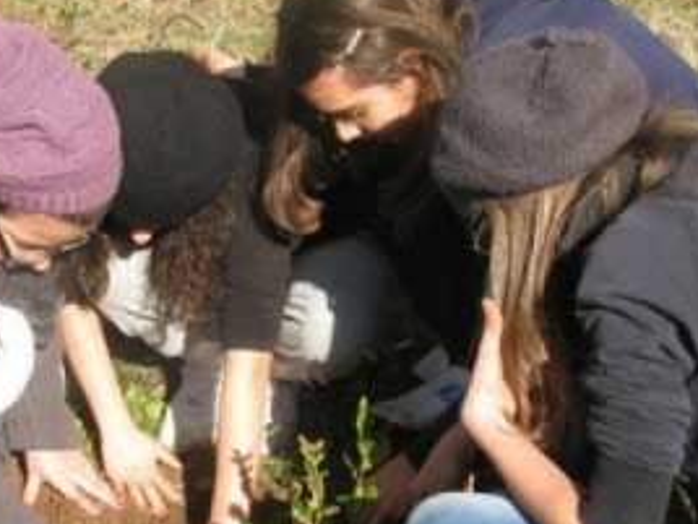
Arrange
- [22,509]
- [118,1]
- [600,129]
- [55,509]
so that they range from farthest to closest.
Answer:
[118,1] → [55,509] → [22,509] → [600,129]

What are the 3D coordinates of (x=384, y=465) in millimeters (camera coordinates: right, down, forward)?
(88, 510, 3343)

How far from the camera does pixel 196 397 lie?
3542mm

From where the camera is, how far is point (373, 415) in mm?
3571

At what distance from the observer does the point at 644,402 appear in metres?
1.96

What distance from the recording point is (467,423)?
7.83 ft

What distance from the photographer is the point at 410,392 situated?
366 centimetres

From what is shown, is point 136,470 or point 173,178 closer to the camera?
point 173,178

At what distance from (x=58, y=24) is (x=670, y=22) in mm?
2217

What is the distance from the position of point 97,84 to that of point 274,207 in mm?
508

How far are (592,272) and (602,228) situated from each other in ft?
0.31

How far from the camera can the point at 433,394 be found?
351 centimetres

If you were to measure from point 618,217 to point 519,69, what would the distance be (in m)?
0.27

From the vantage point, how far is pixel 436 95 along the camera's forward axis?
275cm

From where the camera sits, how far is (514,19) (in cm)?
279

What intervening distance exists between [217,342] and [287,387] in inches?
14.8

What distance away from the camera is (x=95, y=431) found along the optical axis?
11.9 ft

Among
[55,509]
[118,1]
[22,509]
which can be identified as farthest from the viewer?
[118,1]

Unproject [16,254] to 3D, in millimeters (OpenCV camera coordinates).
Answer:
(-659, -17, 2613)

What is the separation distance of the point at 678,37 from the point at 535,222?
280 centimetres

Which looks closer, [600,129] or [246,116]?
[600,129]

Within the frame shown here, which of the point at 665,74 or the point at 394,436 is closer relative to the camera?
the point at 665,74

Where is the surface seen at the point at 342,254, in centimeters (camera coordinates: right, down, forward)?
(-2, -2, 346)
